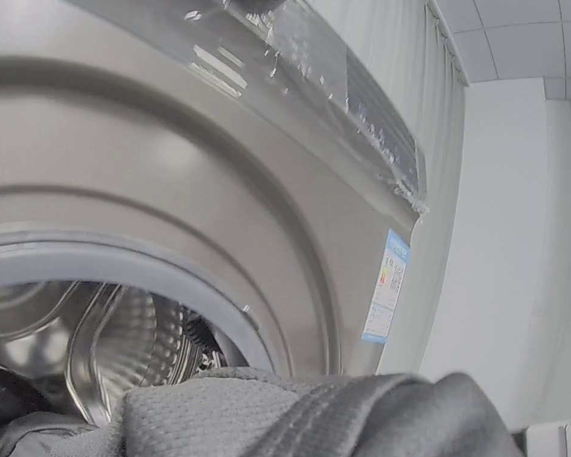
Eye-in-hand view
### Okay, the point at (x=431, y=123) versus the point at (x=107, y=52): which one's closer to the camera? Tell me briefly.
The point at (x=107, y=52), by the look of it.

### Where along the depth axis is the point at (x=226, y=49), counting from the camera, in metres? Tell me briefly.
Roughly 0.158m.

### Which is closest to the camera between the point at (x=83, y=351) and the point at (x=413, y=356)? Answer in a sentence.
The point at (x=83, y=351) sits closer.

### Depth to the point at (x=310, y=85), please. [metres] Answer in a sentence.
It's about 0.202m away.

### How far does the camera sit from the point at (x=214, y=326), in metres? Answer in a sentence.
I'd estimate 0.177m.

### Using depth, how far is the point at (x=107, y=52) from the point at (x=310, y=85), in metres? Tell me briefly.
Around 0.125m.

